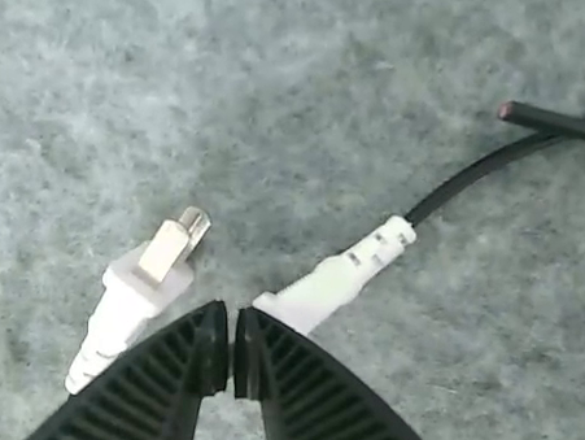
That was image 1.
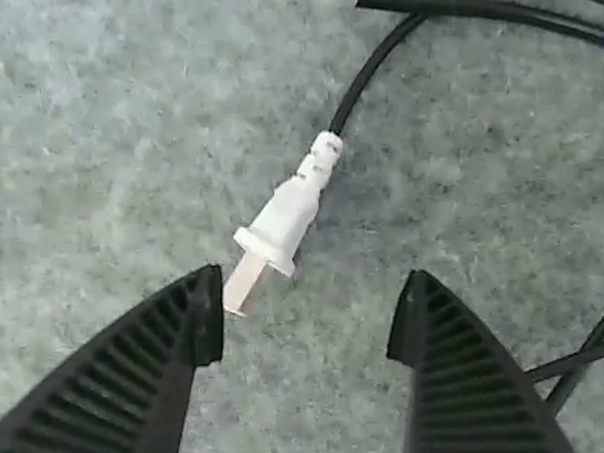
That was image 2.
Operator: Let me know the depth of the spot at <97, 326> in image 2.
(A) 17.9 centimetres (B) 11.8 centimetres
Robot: A
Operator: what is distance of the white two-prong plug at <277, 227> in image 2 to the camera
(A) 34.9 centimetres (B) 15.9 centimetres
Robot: B
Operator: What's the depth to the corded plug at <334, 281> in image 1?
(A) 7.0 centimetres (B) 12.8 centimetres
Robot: B
